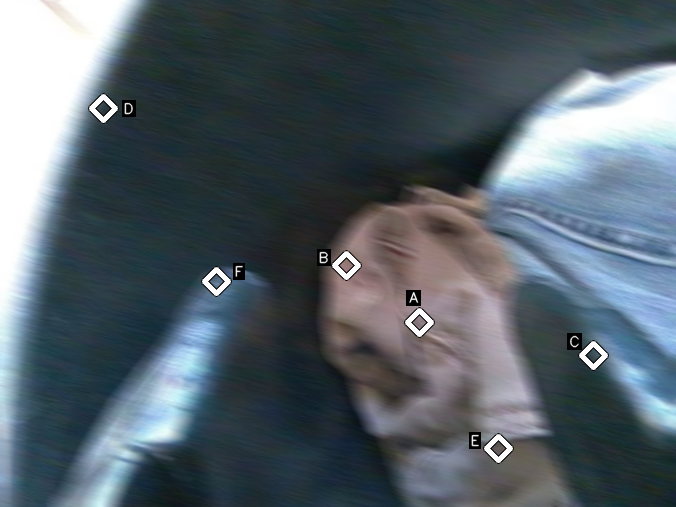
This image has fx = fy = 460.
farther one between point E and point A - point A
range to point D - 9.6cm
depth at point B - 17.8cm
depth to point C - 6.7cm
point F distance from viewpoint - 9.0cm
